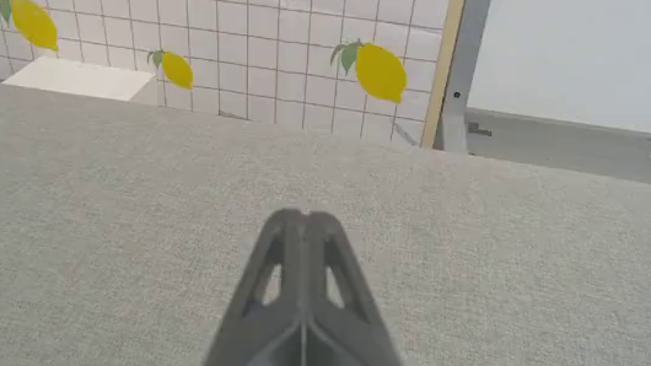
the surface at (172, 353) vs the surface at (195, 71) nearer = surface at (172, 353)
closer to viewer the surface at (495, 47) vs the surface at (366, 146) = surface at (366, 146)
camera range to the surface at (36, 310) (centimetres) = 28.0
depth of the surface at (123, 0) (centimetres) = 94.2
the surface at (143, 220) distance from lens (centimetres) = 34.3
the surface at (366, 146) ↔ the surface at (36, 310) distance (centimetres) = 25.1
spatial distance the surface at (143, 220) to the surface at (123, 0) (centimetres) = 70.9
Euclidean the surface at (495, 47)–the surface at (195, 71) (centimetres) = 51.3
